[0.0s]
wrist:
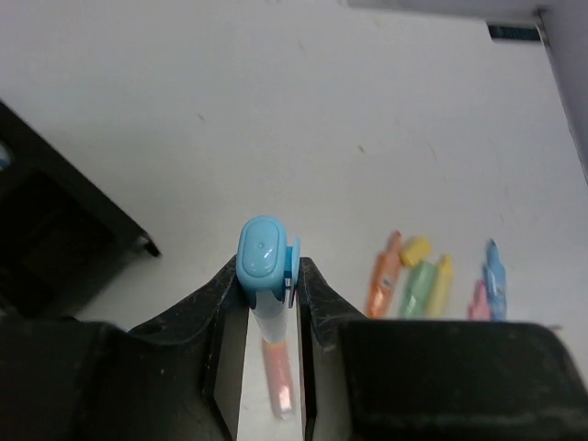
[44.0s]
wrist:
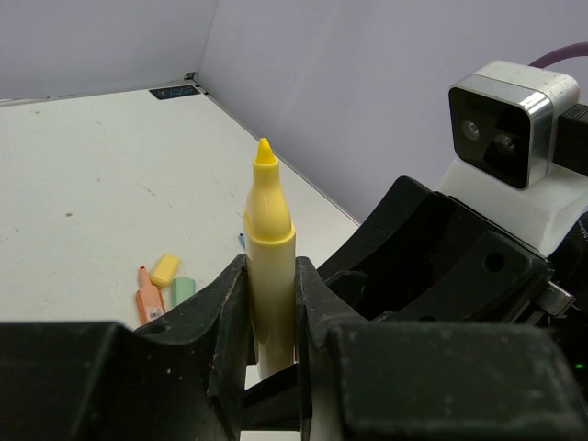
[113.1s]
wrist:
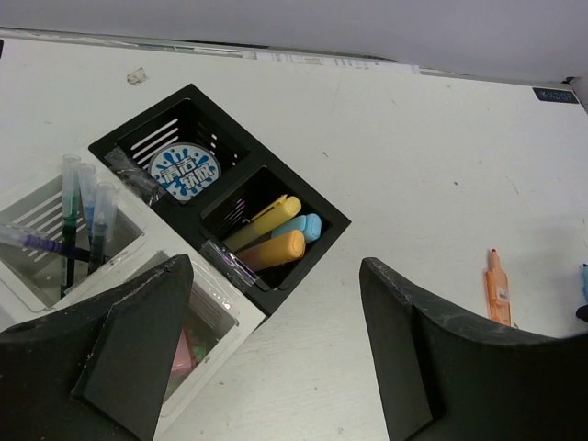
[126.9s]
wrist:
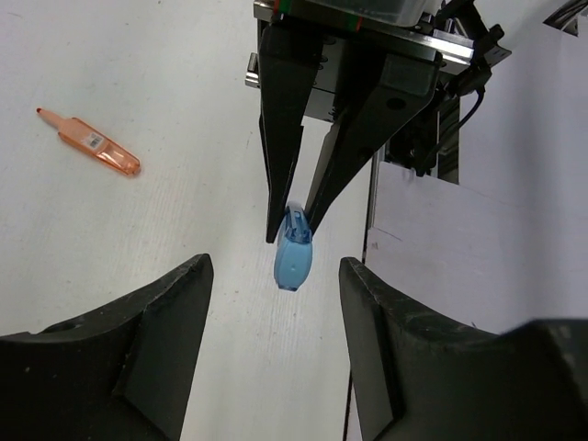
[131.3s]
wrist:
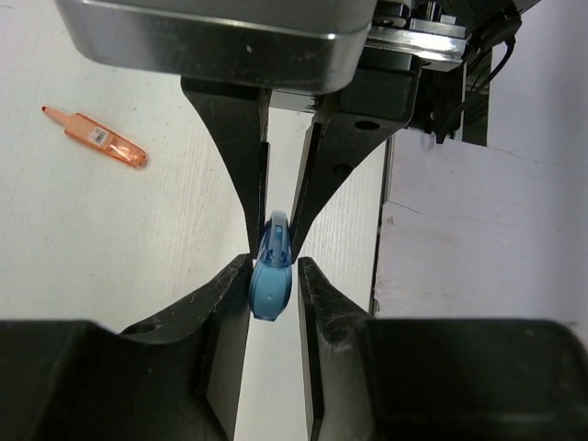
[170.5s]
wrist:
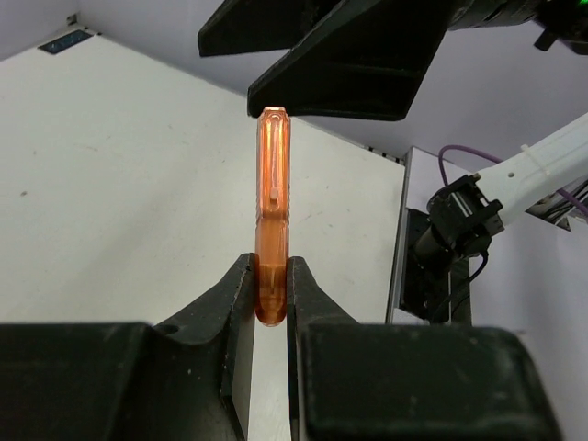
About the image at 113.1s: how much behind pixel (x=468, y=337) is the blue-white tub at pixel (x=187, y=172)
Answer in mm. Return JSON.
{"answer_mm": 256}
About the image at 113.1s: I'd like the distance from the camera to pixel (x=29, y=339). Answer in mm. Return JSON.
{"answer_mm": 63}
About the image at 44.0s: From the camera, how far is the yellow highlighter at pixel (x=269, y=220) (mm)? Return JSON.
{"answer_mm": 101}
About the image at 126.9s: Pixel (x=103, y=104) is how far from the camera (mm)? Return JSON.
{"answer_mm": 389}
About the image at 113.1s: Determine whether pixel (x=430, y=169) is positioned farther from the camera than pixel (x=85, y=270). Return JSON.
{"answer": true}
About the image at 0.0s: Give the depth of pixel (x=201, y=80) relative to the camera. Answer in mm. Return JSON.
{"answer_mm": 448}
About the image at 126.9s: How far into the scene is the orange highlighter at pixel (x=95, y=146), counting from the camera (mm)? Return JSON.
{"answer_mm": 362}
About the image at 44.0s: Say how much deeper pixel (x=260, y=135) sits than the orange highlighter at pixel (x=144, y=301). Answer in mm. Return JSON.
{"answer_mm": 394}
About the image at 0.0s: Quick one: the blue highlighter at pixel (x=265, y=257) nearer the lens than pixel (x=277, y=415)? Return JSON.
{"answer": true}
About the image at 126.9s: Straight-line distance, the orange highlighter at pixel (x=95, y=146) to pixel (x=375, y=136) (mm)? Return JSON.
{"answer_mm": 316}
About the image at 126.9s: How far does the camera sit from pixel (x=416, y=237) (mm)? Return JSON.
{"answer_mm": 445}
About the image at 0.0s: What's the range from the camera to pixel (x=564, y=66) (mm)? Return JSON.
{"answer_mm": 644}
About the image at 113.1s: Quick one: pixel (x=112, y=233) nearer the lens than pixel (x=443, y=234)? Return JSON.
{"answer": true}
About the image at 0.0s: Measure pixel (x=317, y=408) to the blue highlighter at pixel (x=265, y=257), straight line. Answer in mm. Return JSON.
{"answer_mm": 53}
